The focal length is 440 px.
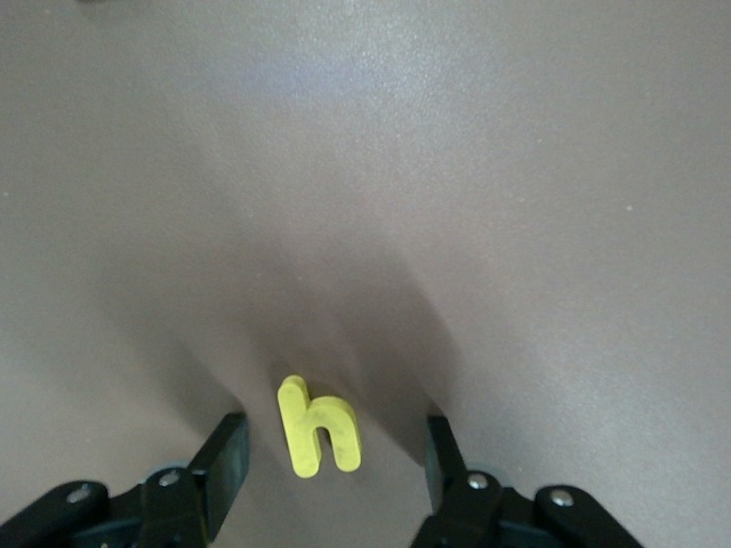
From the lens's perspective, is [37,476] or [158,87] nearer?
[158,87]

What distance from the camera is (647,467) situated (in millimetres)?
152

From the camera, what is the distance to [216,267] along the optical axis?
0.145 metres

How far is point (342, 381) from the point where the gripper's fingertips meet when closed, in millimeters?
28

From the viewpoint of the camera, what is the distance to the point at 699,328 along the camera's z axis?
0.145 meters

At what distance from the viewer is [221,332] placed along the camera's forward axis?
0.487ft

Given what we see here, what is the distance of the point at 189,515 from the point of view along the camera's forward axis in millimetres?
96

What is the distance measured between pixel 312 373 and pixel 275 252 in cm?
4.3

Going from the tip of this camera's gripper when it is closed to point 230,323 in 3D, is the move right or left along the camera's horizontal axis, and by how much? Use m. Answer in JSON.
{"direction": "left", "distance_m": 0.035}

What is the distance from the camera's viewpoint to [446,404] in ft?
0.494

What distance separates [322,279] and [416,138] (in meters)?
0.054

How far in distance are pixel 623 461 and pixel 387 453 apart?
8.2 centimetres

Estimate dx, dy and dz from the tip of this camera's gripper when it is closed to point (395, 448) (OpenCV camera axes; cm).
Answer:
(2.0, 0.0, -1.1)

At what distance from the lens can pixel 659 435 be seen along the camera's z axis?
15.1cm

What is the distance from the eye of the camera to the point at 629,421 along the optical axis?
150 mm

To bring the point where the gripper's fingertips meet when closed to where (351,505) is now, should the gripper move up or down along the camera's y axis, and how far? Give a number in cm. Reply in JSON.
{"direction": "down", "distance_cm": 2.2}

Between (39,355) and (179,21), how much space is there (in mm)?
121

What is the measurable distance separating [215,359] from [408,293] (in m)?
0.069

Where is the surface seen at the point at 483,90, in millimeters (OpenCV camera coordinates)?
(36, -57, 136)

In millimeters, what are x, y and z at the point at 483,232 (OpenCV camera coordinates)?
(37, -14, 142)

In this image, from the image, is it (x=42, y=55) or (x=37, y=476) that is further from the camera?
(x=37, y=476)

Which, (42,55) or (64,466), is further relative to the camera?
(64,466)

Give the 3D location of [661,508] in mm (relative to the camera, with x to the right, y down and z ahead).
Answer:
(103, 82, 154)

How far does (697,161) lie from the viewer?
0.450 feet
